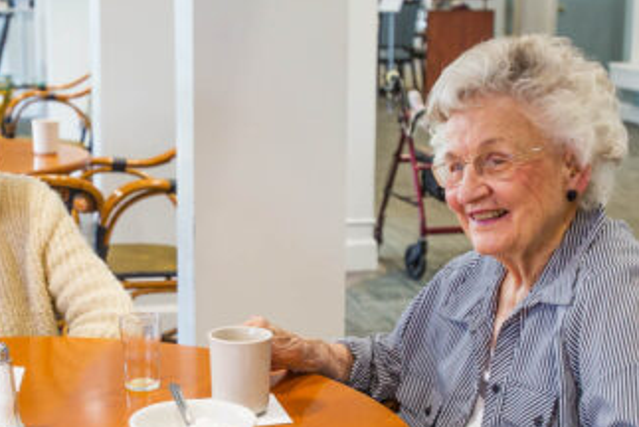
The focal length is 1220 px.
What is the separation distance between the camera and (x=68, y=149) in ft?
13.6

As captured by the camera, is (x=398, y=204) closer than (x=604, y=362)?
No

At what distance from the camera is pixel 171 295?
15.1 feet

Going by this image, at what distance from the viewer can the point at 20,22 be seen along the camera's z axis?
1237 cm

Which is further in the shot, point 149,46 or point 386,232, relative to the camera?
point 386,232

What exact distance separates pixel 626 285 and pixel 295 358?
494 mm

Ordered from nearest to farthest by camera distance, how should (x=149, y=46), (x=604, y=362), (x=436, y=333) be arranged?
(x=604, y=362), (x=436, y=333), (x=149, y=46)

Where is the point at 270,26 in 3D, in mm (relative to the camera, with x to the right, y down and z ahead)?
(-117, -435, 2867)

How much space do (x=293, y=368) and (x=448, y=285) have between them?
29cm

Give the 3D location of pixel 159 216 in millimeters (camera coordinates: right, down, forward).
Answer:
(-639, 11, 4829)

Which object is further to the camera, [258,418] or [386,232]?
[386,232]

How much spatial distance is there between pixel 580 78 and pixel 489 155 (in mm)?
161

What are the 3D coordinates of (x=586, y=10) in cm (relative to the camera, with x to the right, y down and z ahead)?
(270, -205, 1282)

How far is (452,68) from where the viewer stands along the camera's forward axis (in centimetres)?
178

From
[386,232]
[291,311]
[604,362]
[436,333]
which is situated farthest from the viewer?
[386,232]

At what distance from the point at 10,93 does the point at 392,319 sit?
2.60 metres

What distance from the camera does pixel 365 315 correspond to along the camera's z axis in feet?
16.5

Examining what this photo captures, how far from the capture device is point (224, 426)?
4.97 ft

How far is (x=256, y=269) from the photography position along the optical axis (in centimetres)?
296

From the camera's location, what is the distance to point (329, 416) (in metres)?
1.65

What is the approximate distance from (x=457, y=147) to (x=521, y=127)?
0.09m

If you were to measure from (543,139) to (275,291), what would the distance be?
1.33m

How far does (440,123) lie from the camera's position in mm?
1852
